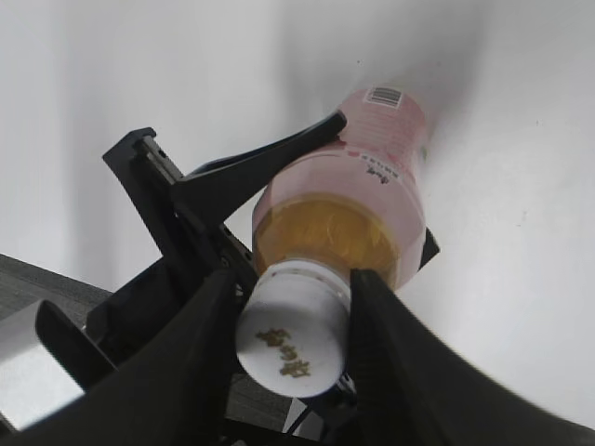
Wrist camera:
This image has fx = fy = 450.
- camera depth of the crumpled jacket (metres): not found
